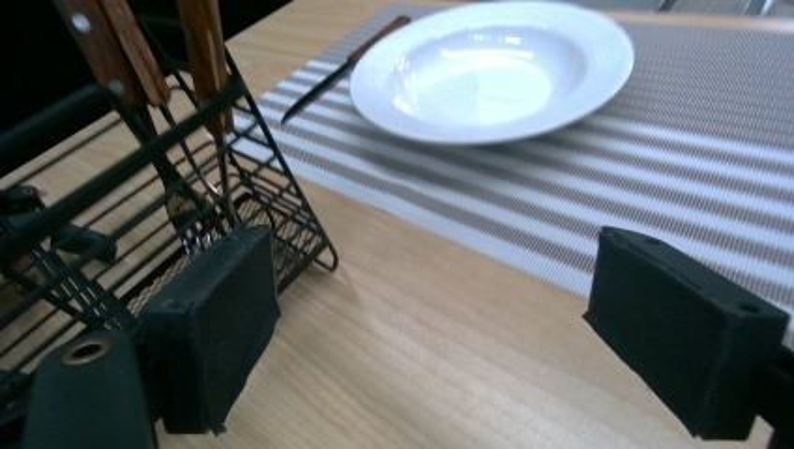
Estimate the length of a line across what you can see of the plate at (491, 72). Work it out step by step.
Physical size ≈ 20.4 cm
Opposite edges: (354, 72), (630, 72)
Size in pixels = 630 - 354 = 276 px
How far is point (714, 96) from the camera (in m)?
0.28
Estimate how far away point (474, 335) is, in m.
0.20
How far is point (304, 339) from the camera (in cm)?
22.1
